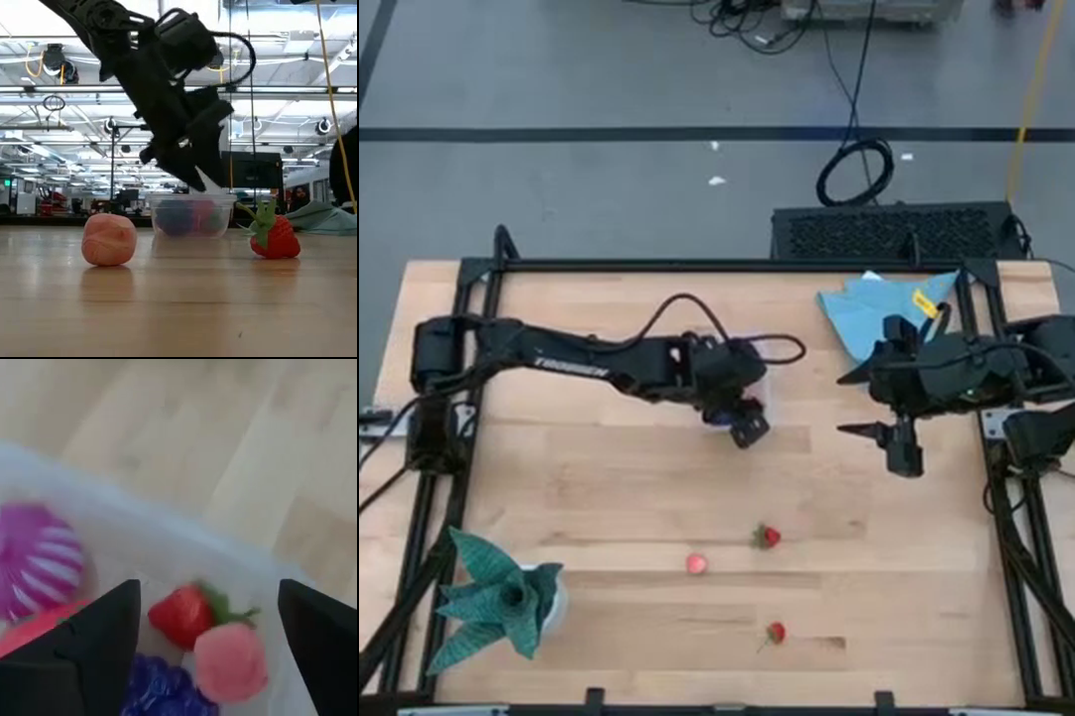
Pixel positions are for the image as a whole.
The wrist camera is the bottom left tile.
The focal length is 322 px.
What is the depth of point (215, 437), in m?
0.208
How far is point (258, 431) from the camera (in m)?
0.212
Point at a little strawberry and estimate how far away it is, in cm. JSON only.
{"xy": [185, 614], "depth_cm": 14.6}
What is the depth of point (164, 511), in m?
0.190
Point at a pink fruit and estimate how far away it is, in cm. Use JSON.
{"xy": [229, 662], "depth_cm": 12.8}
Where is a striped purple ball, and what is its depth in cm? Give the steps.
Position in the image: (23, 560)
Opposite edges: (0, 506), (39, 612)
Apparent size = sqrt((39 - 0)^2 + (612 - 506)^2) = 113 px
True size: about 5.0 cm
Distance from the camera = focal length * true size / apparent size = 322 * 5.0 / 113 = 14.2 cm
